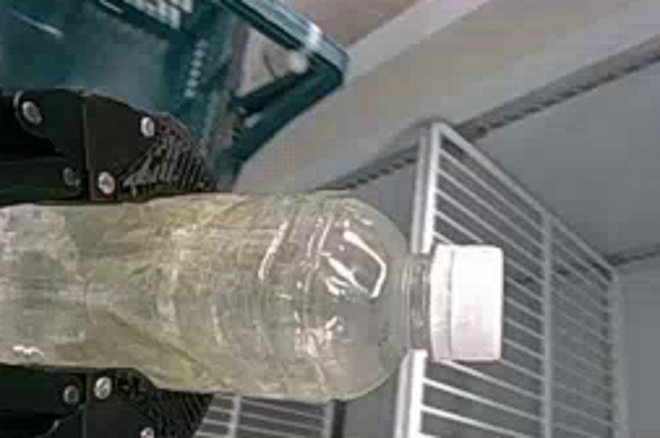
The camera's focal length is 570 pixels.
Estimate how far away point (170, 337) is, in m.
0.14
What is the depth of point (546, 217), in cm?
51.6
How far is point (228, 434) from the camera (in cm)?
75.9
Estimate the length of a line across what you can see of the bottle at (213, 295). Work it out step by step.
Actual size ≈ 5.1 cm
Opposite edges: (213, 196), (213, 389)
Size in the image = 389 − 196 = 193 px
